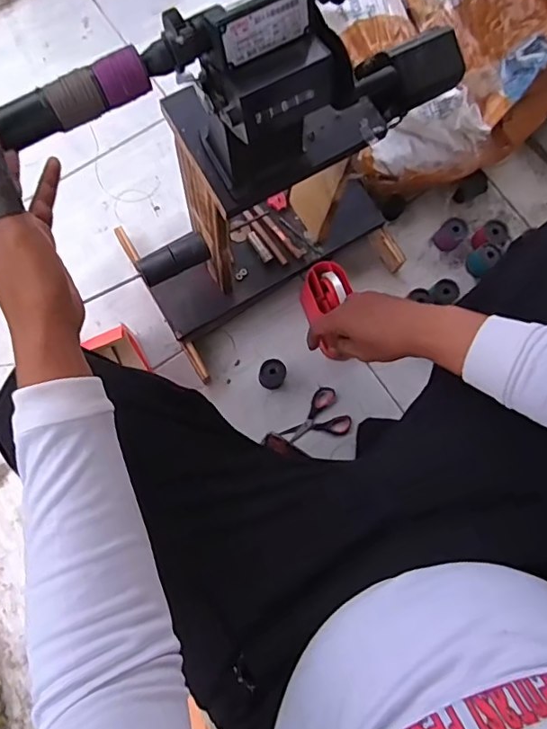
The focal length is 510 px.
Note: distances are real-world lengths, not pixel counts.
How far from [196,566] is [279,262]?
513 mm

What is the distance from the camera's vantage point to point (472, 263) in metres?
0.935

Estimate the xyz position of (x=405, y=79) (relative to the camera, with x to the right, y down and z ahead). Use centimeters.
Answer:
(13.4, -29.4, 53.6)

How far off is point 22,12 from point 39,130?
0.909m

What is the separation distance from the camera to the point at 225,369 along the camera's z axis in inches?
34.58

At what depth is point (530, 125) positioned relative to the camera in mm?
905

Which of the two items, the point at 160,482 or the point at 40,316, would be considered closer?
the point at 40,316

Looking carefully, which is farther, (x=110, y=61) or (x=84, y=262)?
(x=84, y=262)

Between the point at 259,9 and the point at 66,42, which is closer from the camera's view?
the point at 259,9

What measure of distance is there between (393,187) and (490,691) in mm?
762

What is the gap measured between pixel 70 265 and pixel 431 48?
0.642 metres

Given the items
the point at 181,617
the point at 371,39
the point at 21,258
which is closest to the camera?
the point at 21,258

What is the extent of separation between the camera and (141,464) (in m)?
0.506

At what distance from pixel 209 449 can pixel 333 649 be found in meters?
0.224

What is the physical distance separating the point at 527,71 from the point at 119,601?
911 mm

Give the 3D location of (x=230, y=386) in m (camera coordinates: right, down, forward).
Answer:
(-0.075, 0.036, 0.874)

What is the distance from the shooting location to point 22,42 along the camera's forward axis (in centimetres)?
96.9

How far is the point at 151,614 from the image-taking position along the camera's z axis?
366mm

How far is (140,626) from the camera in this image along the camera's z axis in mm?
352

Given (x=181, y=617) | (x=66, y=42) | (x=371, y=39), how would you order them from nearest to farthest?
1. (x=181, y=617)
2. (x=371, y=39)
3. (x=66, y=42)

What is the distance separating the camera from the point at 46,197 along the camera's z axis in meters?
0.424

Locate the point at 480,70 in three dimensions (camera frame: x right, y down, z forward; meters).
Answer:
(0.329, -0.472, 0.840)

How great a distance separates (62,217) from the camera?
89.6cm
